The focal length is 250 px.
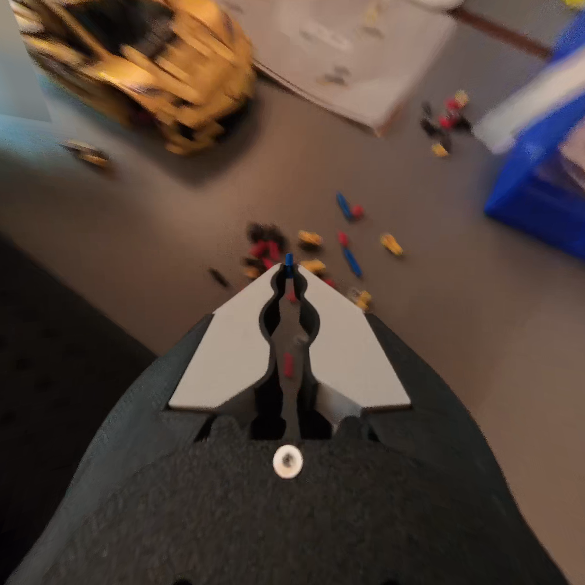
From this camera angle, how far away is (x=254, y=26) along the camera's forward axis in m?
0.26

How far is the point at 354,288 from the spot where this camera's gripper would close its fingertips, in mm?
69

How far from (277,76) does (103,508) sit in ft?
1.08

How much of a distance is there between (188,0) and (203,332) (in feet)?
0.98

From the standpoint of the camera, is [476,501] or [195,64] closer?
[476,501]

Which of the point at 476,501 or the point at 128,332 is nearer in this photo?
the point at 476,501

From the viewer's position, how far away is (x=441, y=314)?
193 millimetres

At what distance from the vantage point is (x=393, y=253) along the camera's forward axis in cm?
20.6

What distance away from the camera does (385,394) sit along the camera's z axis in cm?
6.6

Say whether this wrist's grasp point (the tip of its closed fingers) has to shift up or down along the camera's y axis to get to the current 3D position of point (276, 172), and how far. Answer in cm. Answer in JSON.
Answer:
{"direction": "up", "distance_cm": 9.4}

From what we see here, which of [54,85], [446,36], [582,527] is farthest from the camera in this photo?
[446,36]

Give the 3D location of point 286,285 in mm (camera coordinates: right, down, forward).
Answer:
(-5, -5, 196)

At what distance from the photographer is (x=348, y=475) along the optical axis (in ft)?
0.16

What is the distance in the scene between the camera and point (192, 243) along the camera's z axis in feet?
0.67

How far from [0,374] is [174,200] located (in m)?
0.17

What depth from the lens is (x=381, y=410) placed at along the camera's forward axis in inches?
2.49

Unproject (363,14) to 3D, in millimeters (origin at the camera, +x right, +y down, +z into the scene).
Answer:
(79, -310, 274)

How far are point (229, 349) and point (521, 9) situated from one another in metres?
0.49

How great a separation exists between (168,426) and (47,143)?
309mm

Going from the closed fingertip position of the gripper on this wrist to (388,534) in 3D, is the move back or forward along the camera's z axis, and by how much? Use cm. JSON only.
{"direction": "back", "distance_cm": 11.2}

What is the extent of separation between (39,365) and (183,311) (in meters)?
0.09

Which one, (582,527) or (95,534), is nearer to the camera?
(95,534)

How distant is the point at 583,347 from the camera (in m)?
0.19

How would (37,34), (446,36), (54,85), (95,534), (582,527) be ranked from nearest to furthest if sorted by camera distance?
(95,534), (582,527), (37,34), (54,85), (446,36)

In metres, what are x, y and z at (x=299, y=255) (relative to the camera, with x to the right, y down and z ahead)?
(0.006, -0.031, 0.204)

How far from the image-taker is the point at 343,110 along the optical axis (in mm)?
241

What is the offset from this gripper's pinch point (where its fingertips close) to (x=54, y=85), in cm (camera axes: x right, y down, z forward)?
(-23.6, -19.1, 9.2)
